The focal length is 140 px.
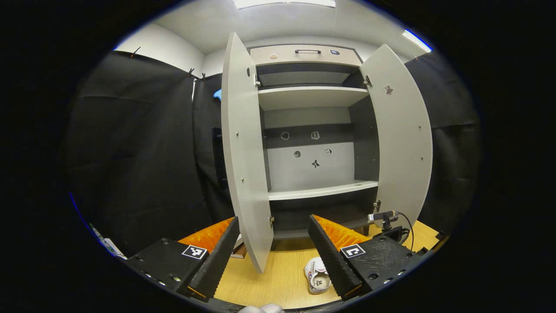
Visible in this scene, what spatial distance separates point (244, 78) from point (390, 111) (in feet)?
1.555

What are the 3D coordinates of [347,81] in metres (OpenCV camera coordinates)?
(0.382, -0.476, 0.576)

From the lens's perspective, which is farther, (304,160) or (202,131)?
(202,131)

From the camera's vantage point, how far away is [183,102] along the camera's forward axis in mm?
758

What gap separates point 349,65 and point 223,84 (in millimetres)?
576

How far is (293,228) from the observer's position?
51.4cm

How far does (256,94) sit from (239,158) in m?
0.299

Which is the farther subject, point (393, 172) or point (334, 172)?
point (334, 172)

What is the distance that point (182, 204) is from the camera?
0.707 meters

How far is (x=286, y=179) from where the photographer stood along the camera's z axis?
736mm

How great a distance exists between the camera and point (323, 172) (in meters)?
0.723

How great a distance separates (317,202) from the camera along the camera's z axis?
2.306 feet

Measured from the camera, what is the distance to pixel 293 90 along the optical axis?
1.491 ft

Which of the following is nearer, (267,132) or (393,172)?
(393,172)

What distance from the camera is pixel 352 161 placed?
0.708 meters

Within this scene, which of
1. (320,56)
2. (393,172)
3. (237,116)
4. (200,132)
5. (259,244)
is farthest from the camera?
(200,132)

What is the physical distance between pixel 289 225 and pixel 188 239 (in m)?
0.541

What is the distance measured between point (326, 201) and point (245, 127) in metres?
0.637

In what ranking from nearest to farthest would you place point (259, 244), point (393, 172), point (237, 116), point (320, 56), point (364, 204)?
point (237, 116), point (259, 244), point (393, 172), point (320, 56), point (364, 204)

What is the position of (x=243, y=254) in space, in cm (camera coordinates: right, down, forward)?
(-14.5, 46.2, 44.4)

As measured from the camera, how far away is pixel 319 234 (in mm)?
105

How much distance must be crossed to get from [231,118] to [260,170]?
0.214 m

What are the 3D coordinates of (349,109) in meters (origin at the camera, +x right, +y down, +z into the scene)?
(0.411, -0.317, 0.674)
